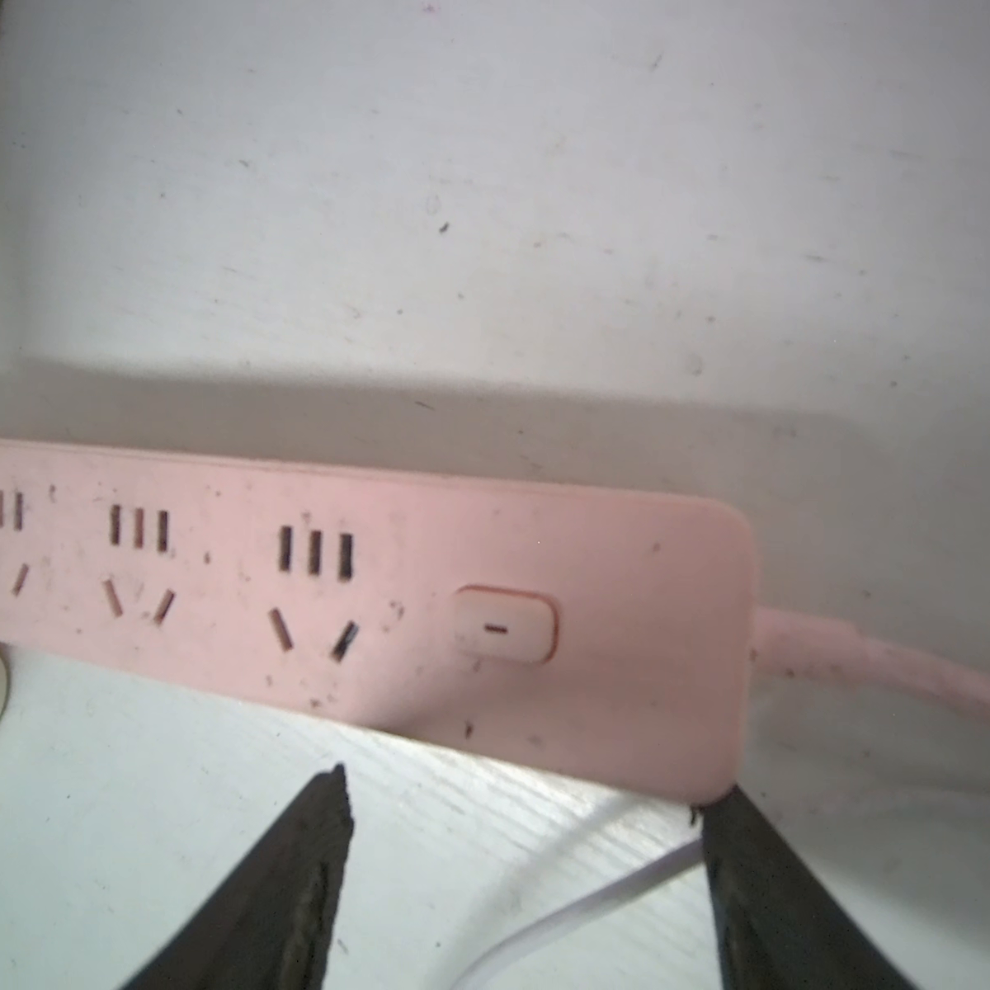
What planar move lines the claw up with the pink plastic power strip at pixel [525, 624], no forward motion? 2 millimetres to the right and 30 millimetres up
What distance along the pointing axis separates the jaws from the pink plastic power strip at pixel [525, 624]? Roughly 8 millimetres
